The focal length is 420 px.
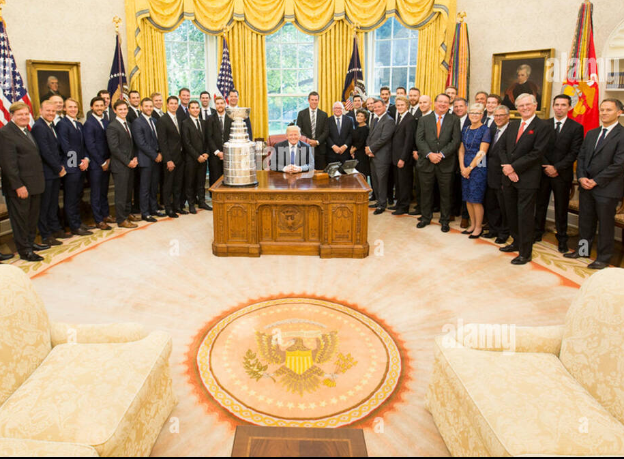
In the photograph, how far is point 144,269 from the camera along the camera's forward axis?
16.1ft

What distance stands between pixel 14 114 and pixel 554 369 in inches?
226

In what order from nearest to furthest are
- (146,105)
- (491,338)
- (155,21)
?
1. (491,338)
2. (146,105)
3. (155,21)

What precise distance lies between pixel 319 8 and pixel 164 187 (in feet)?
16.4

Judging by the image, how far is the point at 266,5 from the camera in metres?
8.34

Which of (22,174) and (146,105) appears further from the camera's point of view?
(146,105)

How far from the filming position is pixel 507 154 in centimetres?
522

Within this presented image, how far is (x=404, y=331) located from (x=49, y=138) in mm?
4954

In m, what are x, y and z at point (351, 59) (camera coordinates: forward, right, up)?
(8.66, 0.82, 3.58)

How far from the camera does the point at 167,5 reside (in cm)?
760

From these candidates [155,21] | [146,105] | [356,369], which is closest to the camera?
[356,369]

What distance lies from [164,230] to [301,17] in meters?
5.37

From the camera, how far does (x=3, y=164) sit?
465 cm

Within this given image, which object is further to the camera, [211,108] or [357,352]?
[211,108]

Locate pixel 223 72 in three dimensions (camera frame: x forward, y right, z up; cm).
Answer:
(842, -186, 328)

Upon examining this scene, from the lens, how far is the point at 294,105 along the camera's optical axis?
964 cm

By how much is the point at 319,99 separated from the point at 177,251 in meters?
5.11

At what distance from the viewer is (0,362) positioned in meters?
2.10

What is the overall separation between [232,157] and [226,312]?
2.07 metres

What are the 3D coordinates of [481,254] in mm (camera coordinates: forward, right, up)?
(5580, 2116, -287)

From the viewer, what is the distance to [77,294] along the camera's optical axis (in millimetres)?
4257

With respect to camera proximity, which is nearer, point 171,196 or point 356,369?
point 356,369

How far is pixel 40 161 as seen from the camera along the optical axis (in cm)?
496
